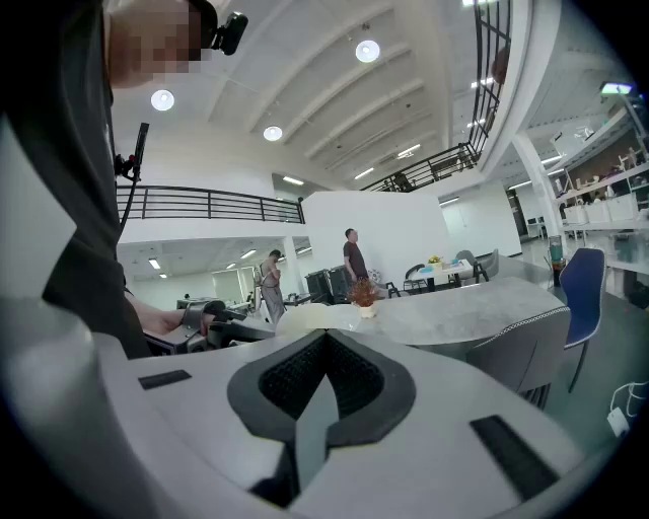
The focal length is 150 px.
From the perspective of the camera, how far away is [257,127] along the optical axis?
4.327 meters

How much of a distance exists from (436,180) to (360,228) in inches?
125.68

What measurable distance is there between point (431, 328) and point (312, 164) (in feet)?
25.523

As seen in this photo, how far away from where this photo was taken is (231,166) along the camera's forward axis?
3.918 m

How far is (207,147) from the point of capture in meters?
3.383

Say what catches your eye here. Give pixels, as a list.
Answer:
- plate (305, 320)

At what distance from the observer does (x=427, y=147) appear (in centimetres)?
570.7

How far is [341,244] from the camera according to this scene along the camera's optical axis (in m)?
4.515

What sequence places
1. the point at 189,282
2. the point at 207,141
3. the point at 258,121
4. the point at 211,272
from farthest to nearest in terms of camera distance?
1. the point at 211,272
2. the point at 189,282
3. the point at 258,121
4. the point at 207,141

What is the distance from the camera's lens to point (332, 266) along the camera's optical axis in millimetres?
4759

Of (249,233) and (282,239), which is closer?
(249,233)

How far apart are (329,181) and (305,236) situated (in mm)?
3727

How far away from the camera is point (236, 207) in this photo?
3.805 meters

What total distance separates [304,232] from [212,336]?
5.323 metres

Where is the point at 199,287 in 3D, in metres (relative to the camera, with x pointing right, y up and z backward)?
(-6.058, -1.584, -6.060)

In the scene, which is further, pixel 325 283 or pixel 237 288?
pixel 237 288

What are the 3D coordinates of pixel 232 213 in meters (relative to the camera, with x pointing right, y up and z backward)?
(-2.517, 1.117, -3.722)

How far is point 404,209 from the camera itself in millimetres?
3380
